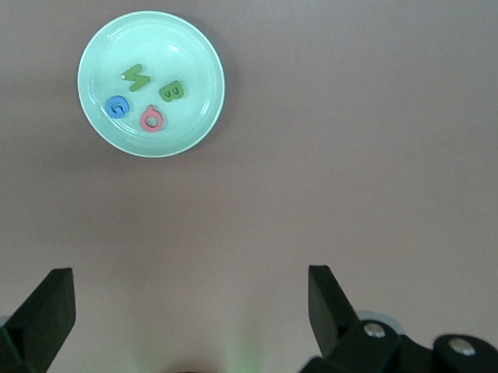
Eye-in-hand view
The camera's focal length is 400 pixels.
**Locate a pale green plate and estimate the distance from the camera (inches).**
(200, 66), 21.6in

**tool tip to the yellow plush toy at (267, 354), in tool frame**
I'd need a view that shows the yellow plush toy, and this one doesn't.

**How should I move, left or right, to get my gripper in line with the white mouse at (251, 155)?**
This image doesn't seem to have a white mouse in it.

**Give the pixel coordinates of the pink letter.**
(153, 119)

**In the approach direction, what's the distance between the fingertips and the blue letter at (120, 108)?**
Close to 15.8in.

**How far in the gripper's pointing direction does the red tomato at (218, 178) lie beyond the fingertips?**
This image doesn't seem to have a red tomato in it.

